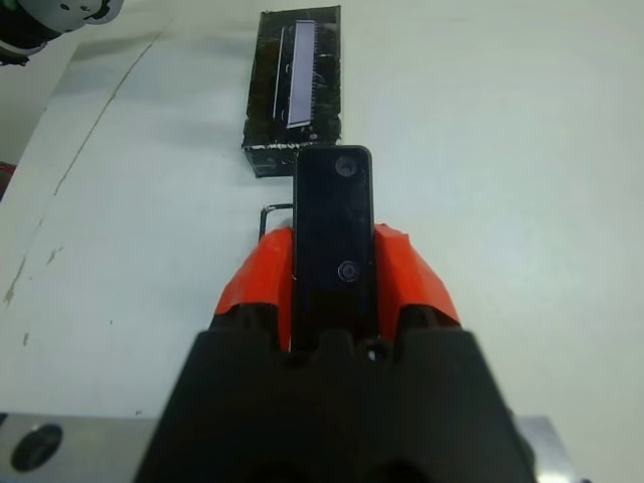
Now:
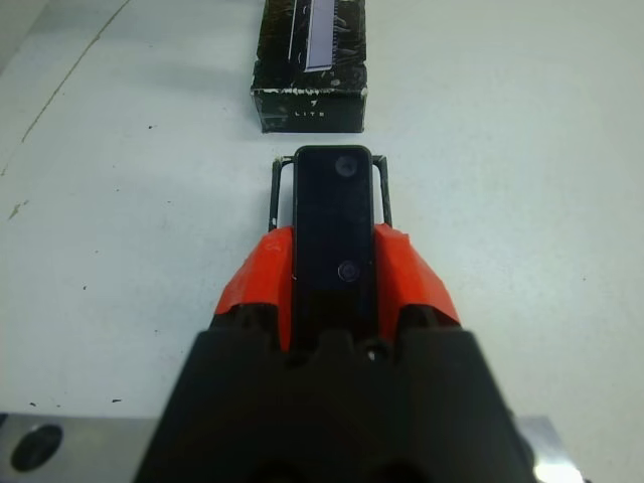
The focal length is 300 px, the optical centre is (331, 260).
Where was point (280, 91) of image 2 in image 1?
[266, 146]
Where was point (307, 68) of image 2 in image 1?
[289, 124]
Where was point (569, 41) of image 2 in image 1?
[536, 71]
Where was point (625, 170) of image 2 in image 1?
[587, 195]
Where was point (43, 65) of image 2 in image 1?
[68, 125]
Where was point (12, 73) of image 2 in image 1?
[41, 132]
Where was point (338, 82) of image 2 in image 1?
[316, 135]
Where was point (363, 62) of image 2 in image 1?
[338, 115]
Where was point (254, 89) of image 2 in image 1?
[244, 146]
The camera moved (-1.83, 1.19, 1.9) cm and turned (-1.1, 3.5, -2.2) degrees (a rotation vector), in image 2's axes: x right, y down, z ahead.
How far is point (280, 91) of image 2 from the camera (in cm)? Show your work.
Match in image 1: (266, 146)
Lens distortion: small
With the camera's turn undone = (266, 146) rotated by (1.1, -3.5, 2.2) degrees = (251, 135)
Parallax in y = 135 − 91 = 44 px
Pixels from centre = 135 − 260 = -125 px
Depth = (focal length × move down − pixels from centre × move ahead) / parallax = (300 × 1.19 − (-125) × 1.9) / 44 = (357 − (-237.5)) / 44 = 594.5 / 44 = 13.5 cm
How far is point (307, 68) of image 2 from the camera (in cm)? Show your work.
Match in image 1: (289, 124)
Lens distortion: small
With the camera's turn undone = (289, 124) rotated by (1.1, -3.5, 2.2) degrees = (275, 114)
Parallax in y = 114 − 68 = 46 px
Pixels from centre = 114 − 260 = -146 px
Depth = (focal length × move down − pixels from centre × move ahead) / parallax = (300 × 1.19 − (-146) × 1.9) / 46 = (357 − (-277.4)) / 46 = 634.4 / 46 = 13.8 cm
